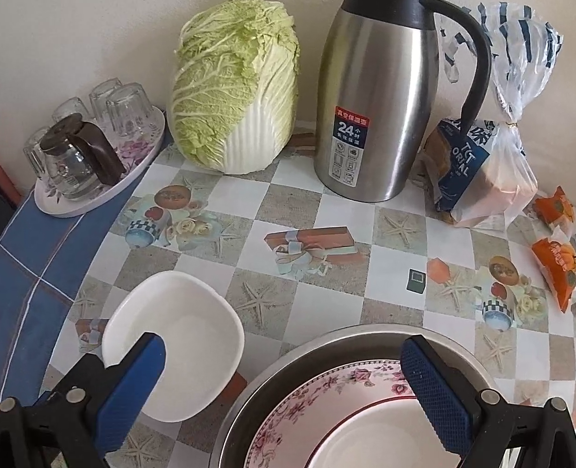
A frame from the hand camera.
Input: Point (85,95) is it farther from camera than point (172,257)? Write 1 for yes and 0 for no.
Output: 1
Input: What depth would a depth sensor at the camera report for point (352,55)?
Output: about 8.4 in
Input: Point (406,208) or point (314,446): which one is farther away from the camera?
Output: point (406,208)
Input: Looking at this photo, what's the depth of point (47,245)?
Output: about 12.0 in
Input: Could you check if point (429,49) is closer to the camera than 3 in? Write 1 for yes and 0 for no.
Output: 0
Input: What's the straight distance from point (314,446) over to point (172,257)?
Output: about 9.2 in
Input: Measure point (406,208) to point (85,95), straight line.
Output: about 25.7 in
